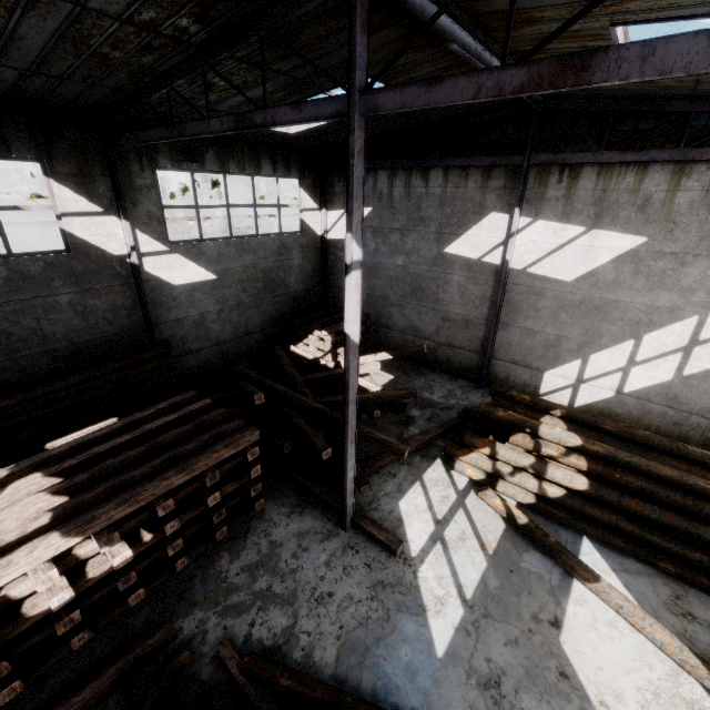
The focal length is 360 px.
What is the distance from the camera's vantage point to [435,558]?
268 inches

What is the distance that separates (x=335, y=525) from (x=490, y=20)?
357 inches

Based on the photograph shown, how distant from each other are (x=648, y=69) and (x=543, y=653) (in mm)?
7320

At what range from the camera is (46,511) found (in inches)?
202

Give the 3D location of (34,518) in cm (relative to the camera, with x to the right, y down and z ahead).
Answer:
(-454, 232, 503)

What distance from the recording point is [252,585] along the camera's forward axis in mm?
6266

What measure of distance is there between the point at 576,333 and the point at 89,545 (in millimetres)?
12351

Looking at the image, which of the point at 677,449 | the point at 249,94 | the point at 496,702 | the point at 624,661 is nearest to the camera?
the point at 496,702

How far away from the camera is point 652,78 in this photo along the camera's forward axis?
2.77 m

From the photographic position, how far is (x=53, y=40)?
523cm

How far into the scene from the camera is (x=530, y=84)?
10.6 ft

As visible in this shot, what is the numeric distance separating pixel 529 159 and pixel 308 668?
490 inches

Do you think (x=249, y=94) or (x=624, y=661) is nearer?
(x=624, y=661)

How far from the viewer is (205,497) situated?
631 cm

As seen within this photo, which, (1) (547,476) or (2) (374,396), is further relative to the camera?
(2) (374,396)

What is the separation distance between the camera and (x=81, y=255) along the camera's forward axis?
29.9 ft

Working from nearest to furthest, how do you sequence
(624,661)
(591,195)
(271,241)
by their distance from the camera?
(624,661) → (591,195) → (271,241)

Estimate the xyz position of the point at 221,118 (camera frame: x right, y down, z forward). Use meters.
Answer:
(-2.23, -3.95, 5.92)

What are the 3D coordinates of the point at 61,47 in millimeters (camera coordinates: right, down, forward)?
(-4488, -4709, 5430)

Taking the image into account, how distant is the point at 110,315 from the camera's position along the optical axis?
393 inches

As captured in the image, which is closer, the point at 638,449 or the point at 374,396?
the point at 638,449

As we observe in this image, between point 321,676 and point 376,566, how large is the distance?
6.21 ft

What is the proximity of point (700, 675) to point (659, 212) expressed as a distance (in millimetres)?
9215
